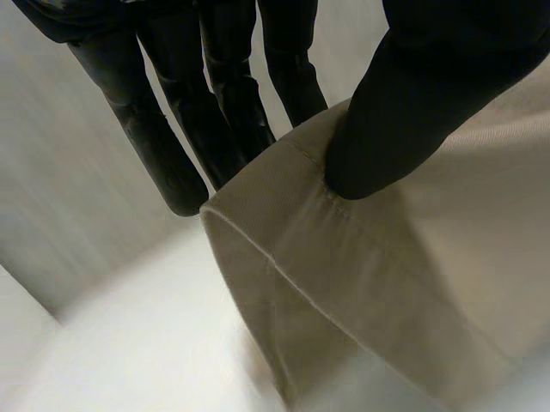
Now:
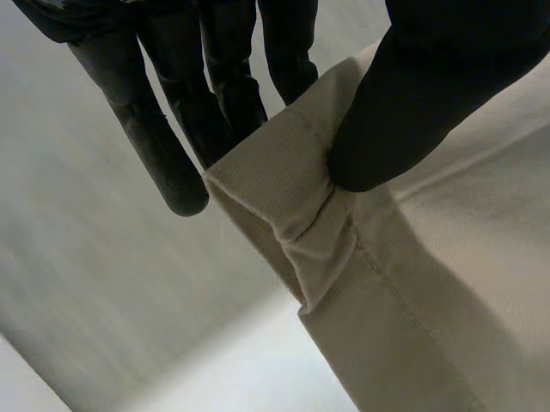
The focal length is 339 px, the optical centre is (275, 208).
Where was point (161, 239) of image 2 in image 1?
[153, 196]
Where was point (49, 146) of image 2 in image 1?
[52, 106]
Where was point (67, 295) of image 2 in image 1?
[69, 241]
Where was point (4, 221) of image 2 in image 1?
[14, 172]
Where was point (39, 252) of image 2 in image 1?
[44, 202]
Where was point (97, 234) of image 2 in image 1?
[95, 188]
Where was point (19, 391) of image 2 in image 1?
[28, 318]
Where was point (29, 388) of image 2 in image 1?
[37, 317]
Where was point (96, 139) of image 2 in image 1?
[94, 101]
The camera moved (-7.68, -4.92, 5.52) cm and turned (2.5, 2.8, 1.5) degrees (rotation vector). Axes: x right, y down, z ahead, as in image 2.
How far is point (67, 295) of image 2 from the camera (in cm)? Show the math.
Match in image 1: (69, 241)
Lens distortion: small
Without the rotation = (69, 241) rotated by (-2.5, -2.8, -1.5) degrees = (46, 263)
Shift in y = 263 - 295 = -32 px
Pixels from centre = 263 - 208 = 55 px
Depth = (focal length × move down - pixels from centre × move ahead) / shift = (339 × (-4.92) - 55 × 5.52) / (-32) = (-1667.88 - 303.6) / (-32) = -1971.48 / (-32) = 61.6 cm
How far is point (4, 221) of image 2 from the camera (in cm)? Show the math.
Match in image 1: (14, 172)
Lens distortion: small
Without the rotation = (14, 172) rotated by (-2.5, -2.8, -1.5) degrees = (-13, 193)
Shift in y = 193 - 221 = -28 px
Pixels from centre = 193 - 208 = -15 px
Depth = (focal length × move down - pixels from centre × move ahead) / shift = (339 × (-4.92) - (-15) × 5.52) / (-28) = (-1667.88 - (-82.8)) / (-28) = -1585.08 / (-28) = 56.6 cm
